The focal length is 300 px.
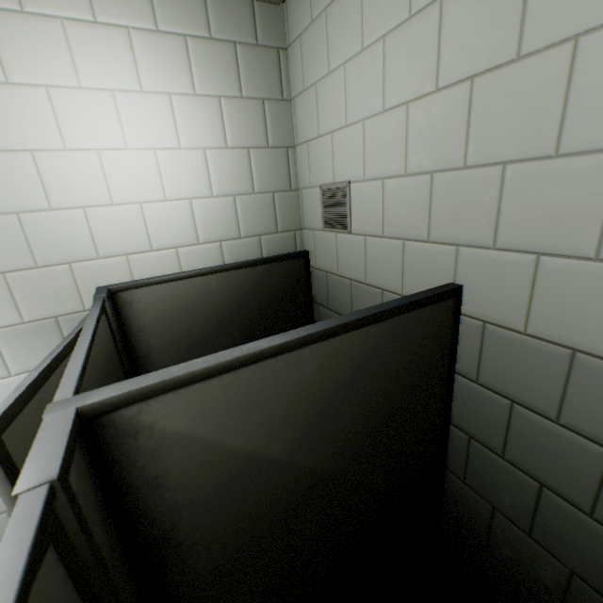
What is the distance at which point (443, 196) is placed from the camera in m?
1.07

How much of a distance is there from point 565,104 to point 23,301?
7.02 ft

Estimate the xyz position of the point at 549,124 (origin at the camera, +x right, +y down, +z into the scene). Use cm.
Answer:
(63, -45, 77)

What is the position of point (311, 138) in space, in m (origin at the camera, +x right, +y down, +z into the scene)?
(0.06, -0.91, 1.70)

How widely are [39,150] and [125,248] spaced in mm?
518

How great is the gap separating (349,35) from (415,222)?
859 mm

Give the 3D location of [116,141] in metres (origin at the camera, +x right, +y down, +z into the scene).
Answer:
(-0.89, -0.77, 1.45)

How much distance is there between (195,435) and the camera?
721 mm

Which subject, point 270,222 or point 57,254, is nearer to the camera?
point 57,254

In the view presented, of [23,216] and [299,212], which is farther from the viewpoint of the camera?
[299,212]

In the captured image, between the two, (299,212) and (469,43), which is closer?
(469,43)

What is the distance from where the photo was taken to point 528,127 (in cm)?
81

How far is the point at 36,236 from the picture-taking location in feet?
4.58

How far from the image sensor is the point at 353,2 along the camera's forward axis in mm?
1220

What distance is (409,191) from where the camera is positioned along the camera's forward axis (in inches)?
46.9

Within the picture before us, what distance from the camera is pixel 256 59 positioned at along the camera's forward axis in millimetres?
1644

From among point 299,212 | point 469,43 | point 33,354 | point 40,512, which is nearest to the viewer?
point 40,512

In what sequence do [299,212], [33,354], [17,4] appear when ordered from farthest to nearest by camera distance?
1. [299,212]
2. [33,354]
3. [17,4]

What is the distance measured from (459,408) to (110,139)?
6.46 feet

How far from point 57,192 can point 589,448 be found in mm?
2215

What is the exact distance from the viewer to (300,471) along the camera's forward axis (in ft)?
3.02

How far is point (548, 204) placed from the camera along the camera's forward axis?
0.81 metres

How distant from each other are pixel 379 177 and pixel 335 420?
101 centimetres
